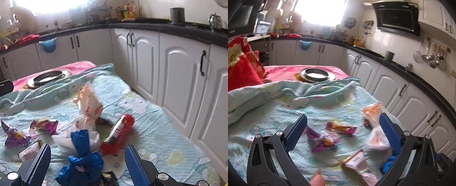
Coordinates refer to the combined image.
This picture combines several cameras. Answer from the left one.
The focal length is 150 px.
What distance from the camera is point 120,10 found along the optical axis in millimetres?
1895

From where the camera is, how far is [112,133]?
0.848 ft

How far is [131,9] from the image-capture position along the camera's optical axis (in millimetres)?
1687

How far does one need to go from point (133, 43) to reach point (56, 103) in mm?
1013

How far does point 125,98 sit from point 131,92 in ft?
0.125

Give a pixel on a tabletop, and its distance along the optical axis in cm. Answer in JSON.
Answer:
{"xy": [173, 144], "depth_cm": 25.7}

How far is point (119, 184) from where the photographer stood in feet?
0.630

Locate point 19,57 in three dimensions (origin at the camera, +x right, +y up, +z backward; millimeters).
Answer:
(-970, 411, -1298)

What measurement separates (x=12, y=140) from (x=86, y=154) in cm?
19.7

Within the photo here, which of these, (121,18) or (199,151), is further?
(121,18)

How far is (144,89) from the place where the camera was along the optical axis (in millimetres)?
1288

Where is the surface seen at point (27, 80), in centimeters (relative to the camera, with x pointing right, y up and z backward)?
(-42.1, 7.0, -63.4)

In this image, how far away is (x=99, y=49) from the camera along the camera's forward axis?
162.0 cm

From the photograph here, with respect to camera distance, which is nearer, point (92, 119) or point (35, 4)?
point (92, 119)

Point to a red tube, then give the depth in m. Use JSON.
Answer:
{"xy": [118, 134], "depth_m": 0.259}

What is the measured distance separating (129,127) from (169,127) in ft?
0.297

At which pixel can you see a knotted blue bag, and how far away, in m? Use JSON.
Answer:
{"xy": [80, 164], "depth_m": 0.178}

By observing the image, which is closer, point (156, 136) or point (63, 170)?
point (63, 170)

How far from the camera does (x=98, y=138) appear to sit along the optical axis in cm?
23.7

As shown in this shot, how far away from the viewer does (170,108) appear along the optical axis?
0.985 m
